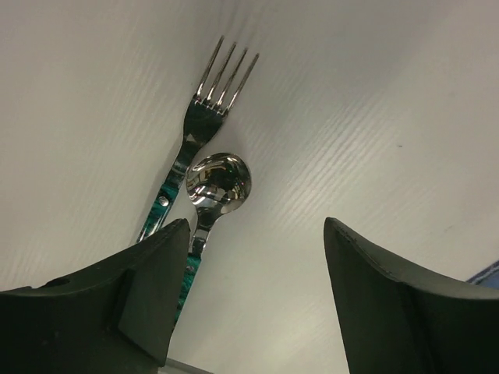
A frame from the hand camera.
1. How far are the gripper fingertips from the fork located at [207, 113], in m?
approx. 0.079 m
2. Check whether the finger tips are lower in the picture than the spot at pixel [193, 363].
no
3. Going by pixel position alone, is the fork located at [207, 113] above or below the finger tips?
above
